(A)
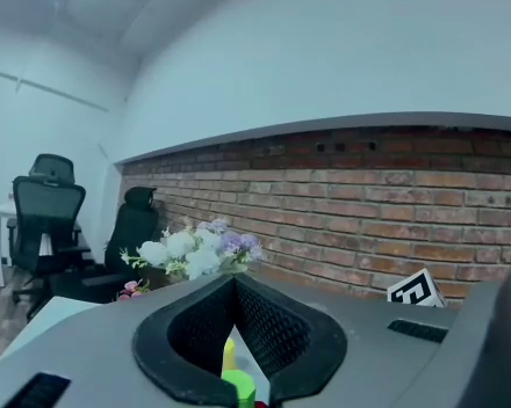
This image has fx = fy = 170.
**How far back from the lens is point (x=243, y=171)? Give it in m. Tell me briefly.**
Point (x=243, y=171) has a depth from the camera of 0.863 meters.

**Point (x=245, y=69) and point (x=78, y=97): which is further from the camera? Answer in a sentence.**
Seen from the camera, of point (x=245, y=69) and point (x=78, y=97) the further one is point (x=78, y=97).

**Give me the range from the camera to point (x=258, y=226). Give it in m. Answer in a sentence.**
From the look of it, point (x=258, y=226) is 0.795 meters from the camera.

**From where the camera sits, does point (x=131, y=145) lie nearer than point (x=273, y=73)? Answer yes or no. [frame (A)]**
no

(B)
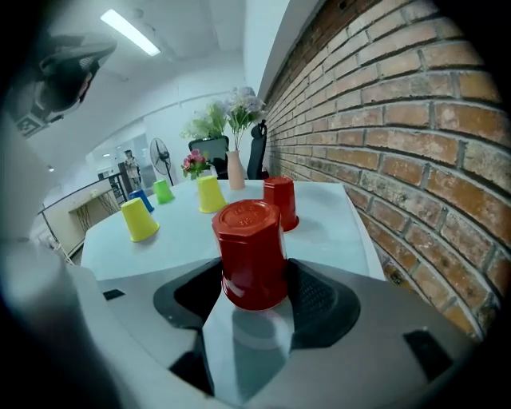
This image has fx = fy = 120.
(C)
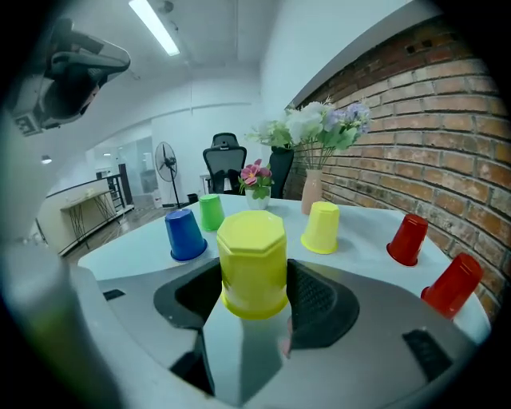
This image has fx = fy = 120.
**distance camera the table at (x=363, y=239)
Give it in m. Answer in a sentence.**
The camera is separated from the table at (x=363, y=239) by 0.198 meters.

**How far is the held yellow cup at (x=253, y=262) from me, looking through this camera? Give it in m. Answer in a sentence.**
The depth of the held yellow cup at (x=253, y=262) is 0.066 meters.

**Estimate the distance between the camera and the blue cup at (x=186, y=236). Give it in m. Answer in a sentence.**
From where the picture was taken, the blue cup at (x=186, y=236) is about 0.180 meters away.

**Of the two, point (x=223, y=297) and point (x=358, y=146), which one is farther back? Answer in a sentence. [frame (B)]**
Of point (x=223, y=297) and point (x=358, y=146), the more distant from the viewpoint is point (x=358, y=146).

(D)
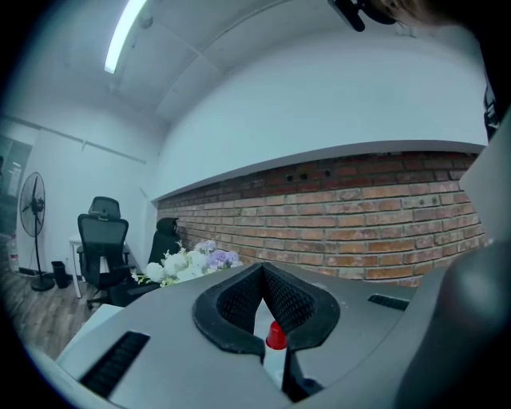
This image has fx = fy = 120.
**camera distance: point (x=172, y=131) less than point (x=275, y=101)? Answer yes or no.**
no

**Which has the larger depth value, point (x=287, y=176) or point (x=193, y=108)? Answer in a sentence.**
Of the two, point (x=287, y=176) and point (x=193, y=108), the farther is point (x=193, y=108).

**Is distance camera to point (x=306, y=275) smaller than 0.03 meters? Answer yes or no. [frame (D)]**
no

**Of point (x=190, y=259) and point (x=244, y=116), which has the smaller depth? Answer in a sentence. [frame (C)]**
In the comparison between point (x=190, y=259) and point (x=244, y=116), the closer to the camera is point (x=190, y=259).

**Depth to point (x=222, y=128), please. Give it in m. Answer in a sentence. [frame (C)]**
From the look of it, point (x=222, y=128) is 2.191 meters from the camera.

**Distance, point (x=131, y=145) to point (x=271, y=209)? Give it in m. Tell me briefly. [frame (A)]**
Between point (x=131, y=145) and point (x=271, y=209), the distance is 1.542 meters.

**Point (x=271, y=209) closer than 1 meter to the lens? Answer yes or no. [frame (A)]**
yes

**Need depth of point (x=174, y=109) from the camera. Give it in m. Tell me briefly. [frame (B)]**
Point (x=174, y=109) lies at roughly 1.933 meters from the camera.

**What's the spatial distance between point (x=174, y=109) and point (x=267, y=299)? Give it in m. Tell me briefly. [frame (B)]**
Point (x=174, y=109) and point (x=267, y=299) are 3.307 meters apart.

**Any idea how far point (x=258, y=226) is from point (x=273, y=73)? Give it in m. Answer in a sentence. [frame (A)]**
Measured in 3D, the distance from point (x=258, y=226) to point (x=273, y=73) is 0.682 meters.

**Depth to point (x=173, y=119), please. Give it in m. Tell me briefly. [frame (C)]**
The camera depth at point (x=173, y=119) is 1.998 meters.

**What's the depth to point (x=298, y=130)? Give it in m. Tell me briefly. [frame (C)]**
The distance from the camera to point (x=298, y=130) is 0.212 meters.

